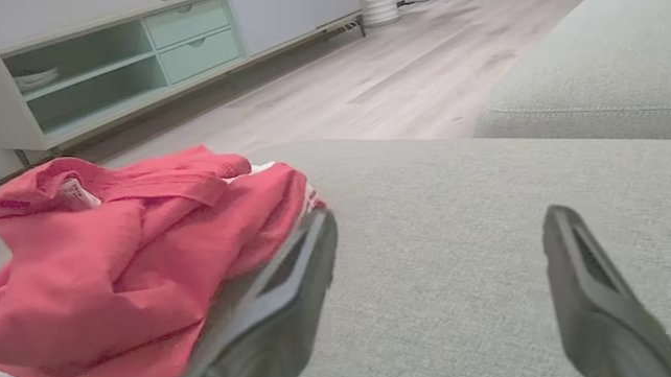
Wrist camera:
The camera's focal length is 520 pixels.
### Straight-line distance, the garment at pixel <129, 278> to the spot at <129, 63> (centimetres)?
214.2 cm.

### Straight-line distance, the spot at <631, 193> to the spot at <88, 278> (centimetres)?
30.5 cm.

### Straight-line distance, the spot at <26, 218> to the spot at <119, 236> (centimetres)?
7.8 cm.

### Straight-line distance, the spot at <412, 127> to the spot at <130, 15> (centimetres)?
129.0 cm.

